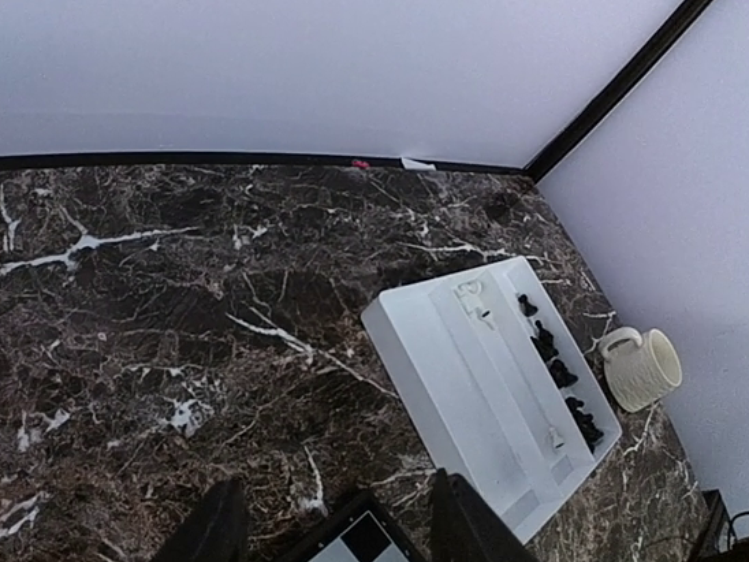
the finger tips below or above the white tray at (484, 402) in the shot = below
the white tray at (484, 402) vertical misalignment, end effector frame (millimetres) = down 233
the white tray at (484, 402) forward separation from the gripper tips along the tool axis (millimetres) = 280
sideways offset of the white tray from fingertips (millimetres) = right 154
